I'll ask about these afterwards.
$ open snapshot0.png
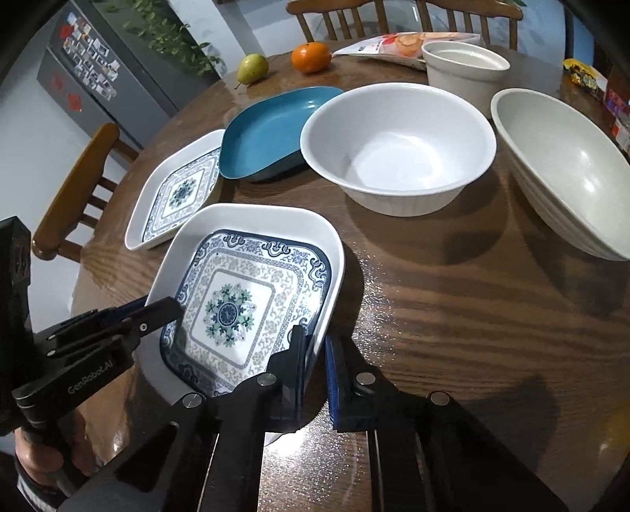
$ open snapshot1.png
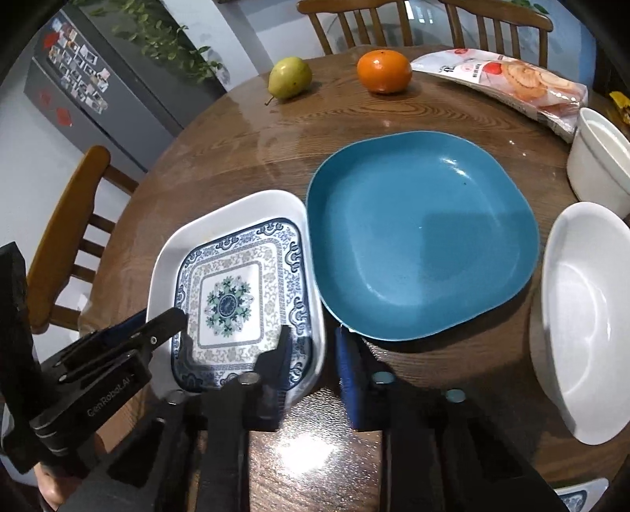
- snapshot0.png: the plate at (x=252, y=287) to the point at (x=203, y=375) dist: 7 cm.
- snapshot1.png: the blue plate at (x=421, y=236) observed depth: 13 cm.
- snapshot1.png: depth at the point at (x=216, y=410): 6 cm.
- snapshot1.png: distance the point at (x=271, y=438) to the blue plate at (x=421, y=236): 15 cm.
